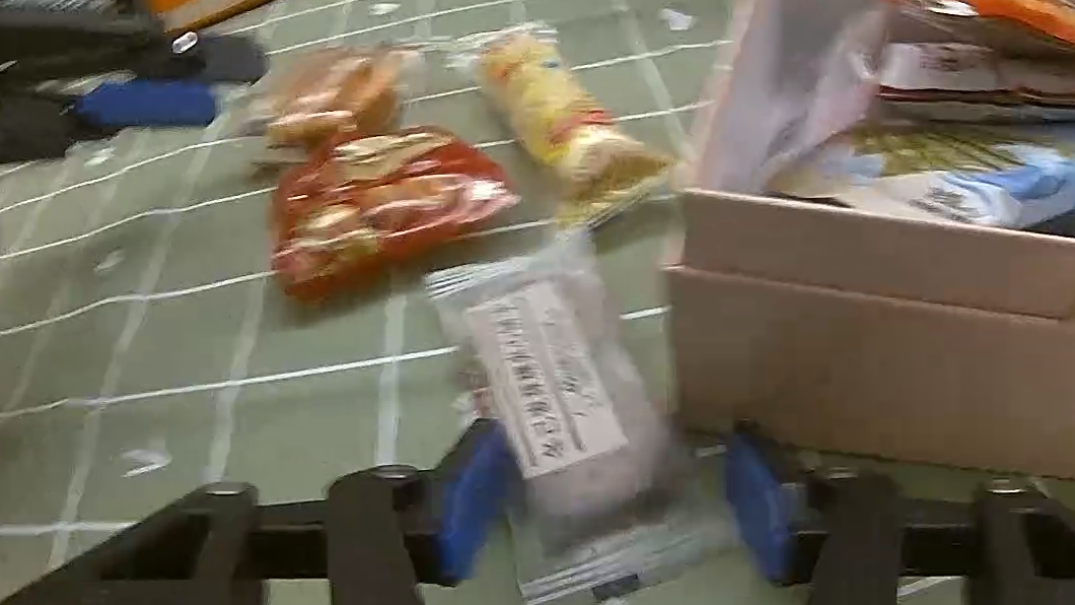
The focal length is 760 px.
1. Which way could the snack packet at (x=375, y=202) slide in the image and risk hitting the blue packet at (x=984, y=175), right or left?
right
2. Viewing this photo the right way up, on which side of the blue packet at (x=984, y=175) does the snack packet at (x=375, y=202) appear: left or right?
left
